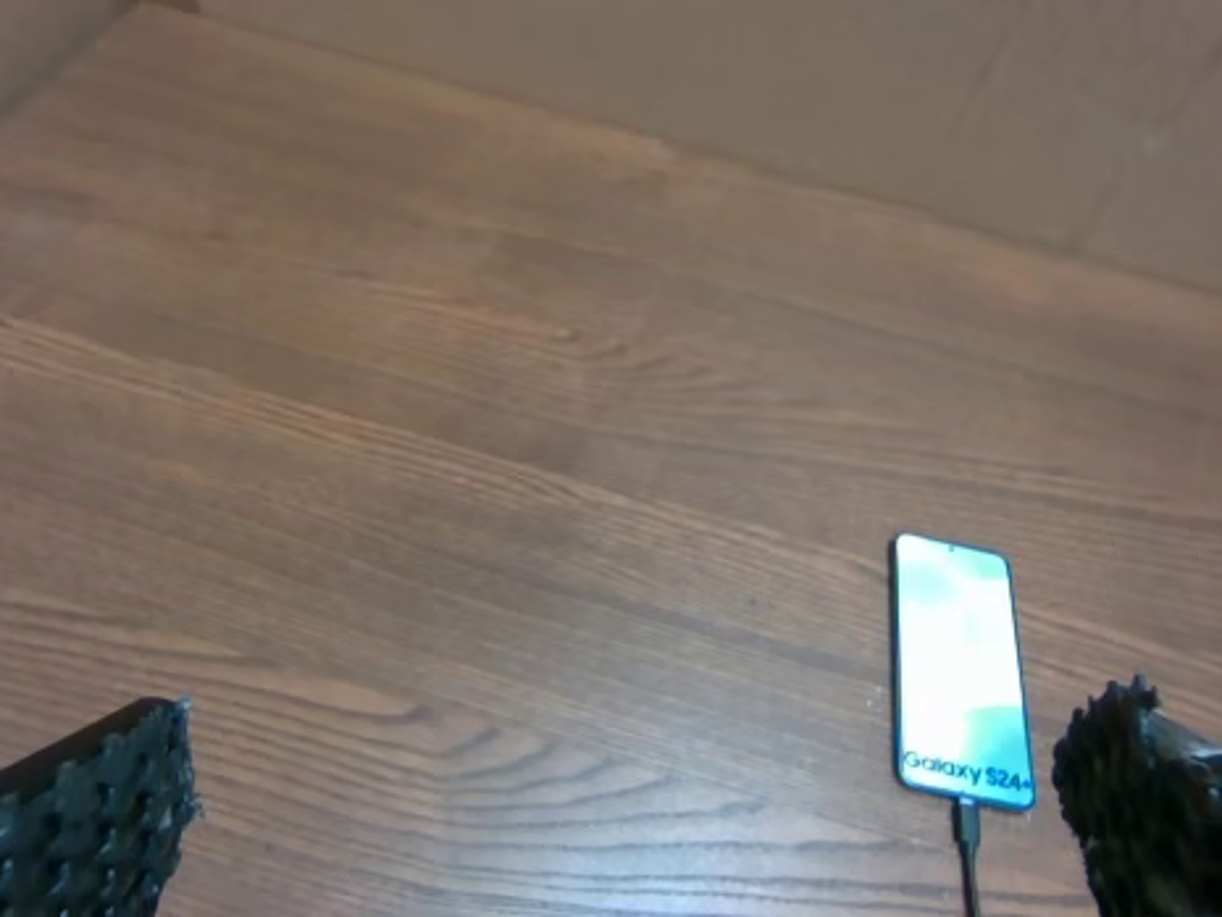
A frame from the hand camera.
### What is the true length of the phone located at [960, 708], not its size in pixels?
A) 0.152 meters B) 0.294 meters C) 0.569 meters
A

